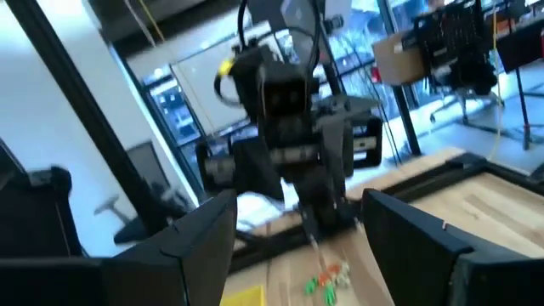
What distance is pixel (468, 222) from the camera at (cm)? 50.5 centimetres
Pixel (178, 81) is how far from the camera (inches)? 117.8 inches
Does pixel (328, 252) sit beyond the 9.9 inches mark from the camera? Yes
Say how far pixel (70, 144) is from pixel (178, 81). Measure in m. 1.213 metres
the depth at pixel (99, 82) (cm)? 300.9 centimetres
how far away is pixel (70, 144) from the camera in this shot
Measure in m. 2.670 metres
